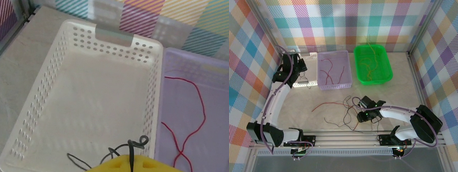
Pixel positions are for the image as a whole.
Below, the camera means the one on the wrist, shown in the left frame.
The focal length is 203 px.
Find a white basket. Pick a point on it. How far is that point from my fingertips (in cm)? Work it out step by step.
Where the fingertips would meet: at (132, 166), depth ≈ 9.3 cm
White basket: at (115, 37), depth ≈ 42.3 cm
Forward = object depth − fingertip depth = 42.3 − 9.3 = 33.0 cm
Right of the fingertips ≈ -3.2 cm
Down from the fingertips ≈ -14.5 cm
Total distance = √(forward² + right² + down²) = √(33.0² + (-3.2)² + (-14.5)²) = 36.2 cm
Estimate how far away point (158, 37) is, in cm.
53.3
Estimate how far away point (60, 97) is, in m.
0.405
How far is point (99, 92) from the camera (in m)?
0.427
